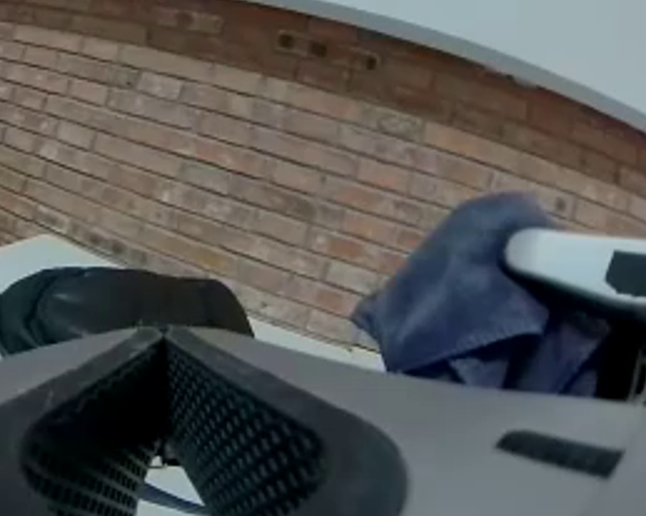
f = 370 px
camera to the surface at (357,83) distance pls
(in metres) 0.809 m
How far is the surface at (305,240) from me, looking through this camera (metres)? 0.872 m
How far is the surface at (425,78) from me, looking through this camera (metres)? 0.827 m
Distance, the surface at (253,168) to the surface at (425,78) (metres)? 0.436 m
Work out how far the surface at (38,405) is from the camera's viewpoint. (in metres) 0.062 m
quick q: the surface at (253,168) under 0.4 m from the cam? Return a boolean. false
